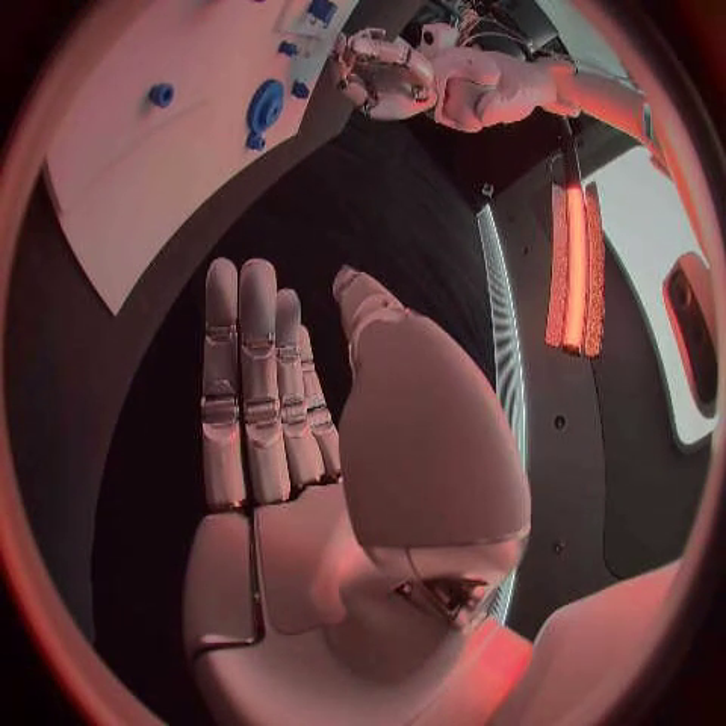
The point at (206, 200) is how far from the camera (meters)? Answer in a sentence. Looking through the camera, the point at (206, 200) is about 0.180 m away.
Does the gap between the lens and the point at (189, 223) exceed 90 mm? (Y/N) Y
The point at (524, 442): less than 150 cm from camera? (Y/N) Y
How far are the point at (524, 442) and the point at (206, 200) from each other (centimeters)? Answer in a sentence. Going straight from the point at (524, 442) to the point at (206, 200) covers 151.2 cm.
